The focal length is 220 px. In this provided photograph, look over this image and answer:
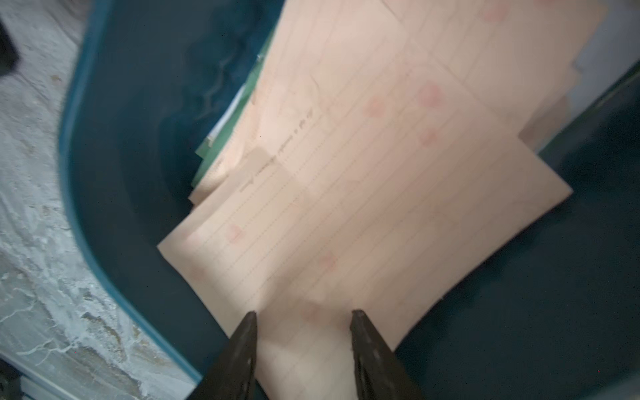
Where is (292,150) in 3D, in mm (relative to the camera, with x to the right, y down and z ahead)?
(-7, -20, 105)

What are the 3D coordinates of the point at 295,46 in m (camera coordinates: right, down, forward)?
(-0.005, -0.062, 0.099)

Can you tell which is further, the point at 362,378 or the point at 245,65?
the point at 245,65

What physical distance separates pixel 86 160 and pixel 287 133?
0.071 m

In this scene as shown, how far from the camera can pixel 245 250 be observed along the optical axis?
0.349 ft

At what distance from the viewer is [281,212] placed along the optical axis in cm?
10.7

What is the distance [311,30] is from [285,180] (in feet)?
0.203

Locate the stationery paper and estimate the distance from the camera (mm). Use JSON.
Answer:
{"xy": [363, 190], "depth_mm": 104}

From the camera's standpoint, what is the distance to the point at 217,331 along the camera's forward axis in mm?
96

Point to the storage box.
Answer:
(121, 138)

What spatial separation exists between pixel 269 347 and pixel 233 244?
47mm

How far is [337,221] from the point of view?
0.107m

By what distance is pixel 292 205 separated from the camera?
10.7 centimetres

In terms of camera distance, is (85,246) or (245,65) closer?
(85,246)

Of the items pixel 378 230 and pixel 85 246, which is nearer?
pixel 85 246

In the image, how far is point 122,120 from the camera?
0.248ft

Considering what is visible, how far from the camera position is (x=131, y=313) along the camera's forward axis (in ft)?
0.247

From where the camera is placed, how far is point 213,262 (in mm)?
105

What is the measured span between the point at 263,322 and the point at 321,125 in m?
0.089
